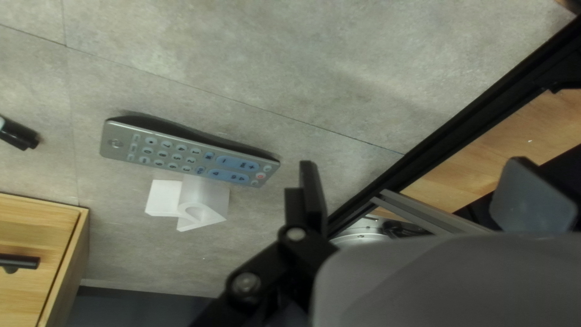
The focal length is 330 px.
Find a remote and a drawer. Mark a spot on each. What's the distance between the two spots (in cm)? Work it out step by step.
Remote: pixel (146, 141), depth: about 26.5 cm
Drawer: pixel (43, 226), depth: about 36.9 cm
Difference in the image plane: about 18.4 cm
Depth difference = 36.9 - 26.5 = 10.4 cm
Straight-line distance = sqrt(difference in the image plane^2 + depth difference^2) = sqrt(18.4^2 + 10.4^2) = 21.1 cm
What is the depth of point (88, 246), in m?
0.49
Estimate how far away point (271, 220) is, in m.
0.45
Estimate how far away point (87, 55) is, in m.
0.23
